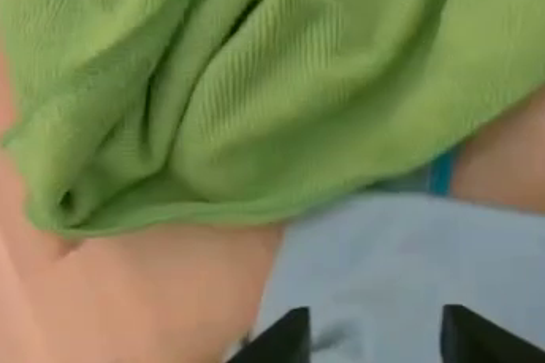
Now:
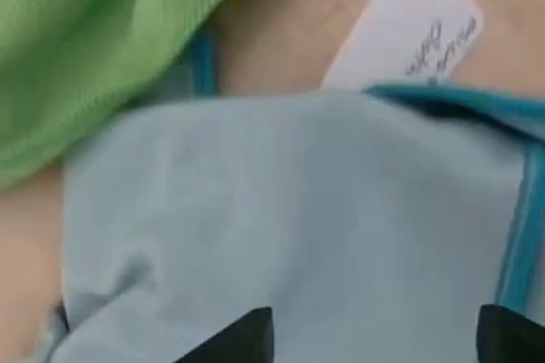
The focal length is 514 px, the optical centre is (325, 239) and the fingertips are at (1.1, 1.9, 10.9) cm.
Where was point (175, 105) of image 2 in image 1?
[420, 198]
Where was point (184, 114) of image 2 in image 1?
[426, 208]
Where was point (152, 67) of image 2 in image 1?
[410, 161]
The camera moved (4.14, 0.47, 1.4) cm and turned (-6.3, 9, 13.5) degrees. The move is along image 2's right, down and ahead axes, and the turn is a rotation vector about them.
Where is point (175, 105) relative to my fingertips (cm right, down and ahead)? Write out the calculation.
Same point in image 1: (420, 198)
Lens distortion: small
Without the rotation = (420, 198) rotated by (6.3, -9, -13.5) degrees = (321, 130)
Shift in x = 321 - 175 = 146 px
Pixels from centre = 321 - 325 = -4 px
Depth = (focal length × move right - pixels from centre × move ahead) / shift = (514 × 4.14 - (-4) × 1.4) / 146 = (2127.96 - (-5.6)) / 146 = 2133.56 / 146 = 14.6 cm
Right of the camera = (x - centre x) × depth / focal length = (175 - 325) × 14.6 / 514 = -4.3 cm
Down from the camera = (y - centre y) × depth / focal length = (105 - 239) × 14.6 / 514 = -3.8 cm
From the fingertips = (right, down, depth) - fingertips = (-4.3, -3.8, 14.6) - (1.1, 1.9, 10.9) = (-5.4, -5.7, 3.7) cm
Is that point where the fingertips would close? no
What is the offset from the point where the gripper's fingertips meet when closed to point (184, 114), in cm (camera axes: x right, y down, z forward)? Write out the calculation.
Same point in image 1: (426, 208)
Lens distortion: small
Without the rotation = (426, 208) rotated by (6.3, -9, -13.5) degrees = (329, 139)
Shift in x = 329 - 184 = 145 px
Pixels from centre = 329 - 325 = 4 px
Depth = (focal length × move right - pixels from centre × move ahead) / shift = (514 × 4.14 - 4 × 1.4) / 145 = (2127.96 - 5.6) / 145 = 2122.36 / 145 = 14.6 cm
Right of the camera = (x - centre x) × depth / focal length = (184 - 325) × 14.6 / 514 = -4.0 cm
Down from the camera = (y - centre y) × depth / focal length = (114 - 239) × 14.6 / 514 = -3.6 cm
From the fingertips = (right, down, depth) - fingertips = (-4.0, -3.6, 14.6) - (1.1, 1.9, 10.9) = (-5.1, -5.5, 3.7) cm
Is that point where the fingertips would close? no
